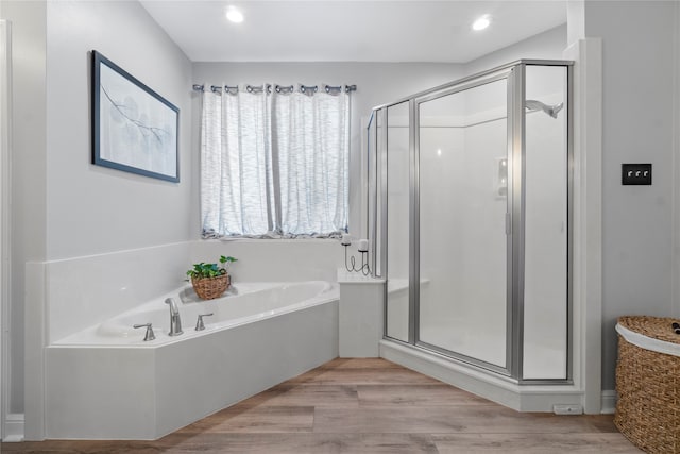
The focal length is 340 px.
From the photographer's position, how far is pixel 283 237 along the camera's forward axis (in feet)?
10.5

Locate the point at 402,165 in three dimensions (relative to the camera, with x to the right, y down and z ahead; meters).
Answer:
(0.46, -0.46, 2.50)

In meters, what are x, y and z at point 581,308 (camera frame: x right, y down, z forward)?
(1.32, 0.45, 1.83)

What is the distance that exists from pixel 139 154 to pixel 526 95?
2464 millimetres

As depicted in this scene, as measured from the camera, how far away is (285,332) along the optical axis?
2.18 meters

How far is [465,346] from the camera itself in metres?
2.22

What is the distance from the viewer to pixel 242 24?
2.57 metres

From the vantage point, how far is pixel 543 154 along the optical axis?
6.81 ft

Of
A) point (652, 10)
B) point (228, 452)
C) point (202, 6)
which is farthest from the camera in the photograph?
point (202, 6)

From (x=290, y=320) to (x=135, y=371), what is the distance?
0.90m

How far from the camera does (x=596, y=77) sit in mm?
1802

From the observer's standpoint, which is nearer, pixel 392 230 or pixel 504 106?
pixel 504 106

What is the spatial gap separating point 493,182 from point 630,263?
2.83 feet

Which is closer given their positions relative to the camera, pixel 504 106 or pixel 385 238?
pixel 504 106

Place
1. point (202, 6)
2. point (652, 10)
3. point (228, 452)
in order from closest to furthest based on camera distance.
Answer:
point (228, 452)
point (652, 10)
point (202, 6)

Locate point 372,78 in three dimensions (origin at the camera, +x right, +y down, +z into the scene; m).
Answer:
(0.31, -1.43, 3.23)

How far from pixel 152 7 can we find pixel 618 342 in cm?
356

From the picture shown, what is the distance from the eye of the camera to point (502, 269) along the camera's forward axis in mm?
2264

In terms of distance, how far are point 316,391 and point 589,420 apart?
4.85 ft

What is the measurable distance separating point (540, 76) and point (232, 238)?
8.79 feet

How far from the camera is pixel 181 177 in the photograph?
2998 millimetres

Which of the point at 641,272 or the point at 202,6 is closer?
the point at 641,272

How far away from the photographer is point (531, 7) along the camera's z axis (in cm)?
239
